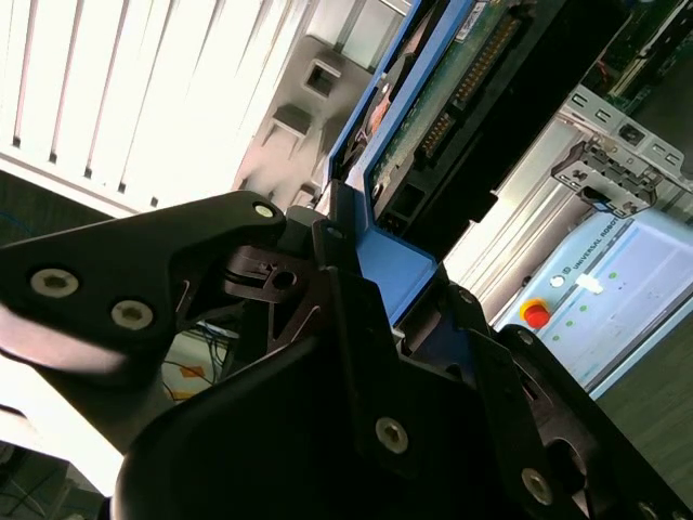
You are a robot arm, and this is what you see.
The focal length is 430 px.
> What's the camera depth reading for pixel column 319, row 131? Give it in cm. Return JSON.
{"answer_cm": 46.5}
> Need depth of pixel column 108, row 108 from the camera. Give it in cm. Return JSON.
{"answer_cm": 46.3}
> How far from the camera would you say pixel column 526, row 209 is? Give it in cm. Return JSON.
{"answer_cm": 52.2}
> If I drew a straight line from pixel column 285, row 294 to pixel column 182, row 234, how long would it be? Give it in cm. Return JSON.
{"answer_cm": 3.2}
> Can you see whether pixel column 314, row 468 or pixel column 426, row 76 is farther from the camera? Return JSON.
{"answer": "pixel column 426, row 76"}
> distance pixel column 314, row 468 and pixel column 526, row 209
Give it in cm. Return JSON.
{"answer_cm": 52.0}
